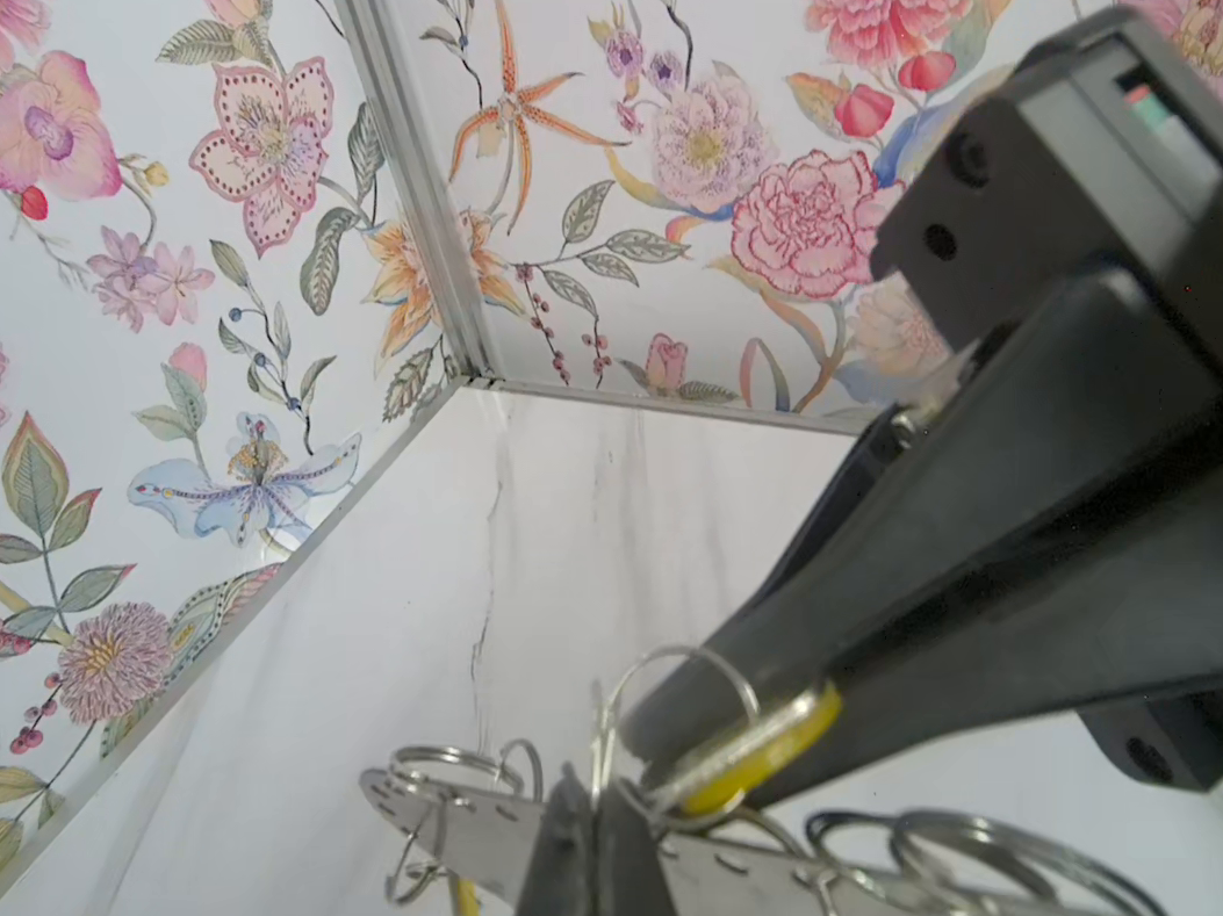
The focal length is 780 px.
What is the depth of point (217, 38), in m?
0.663
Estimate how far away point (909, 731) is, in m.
0.089
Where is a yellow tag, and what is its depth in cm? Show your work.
Position in the image: (796, 738)
Endpoints: (697, 815), (840, 697)
Size in the image = sqrt((840 - 697)^2 + (815 - 697)^2) = 185 px
Physical size: about 2.1 cm
Depth = focal length * physical size / size in the image = 780 * 2.1 / 185 = 8.9 cm
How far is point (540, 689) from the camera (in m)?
0.561
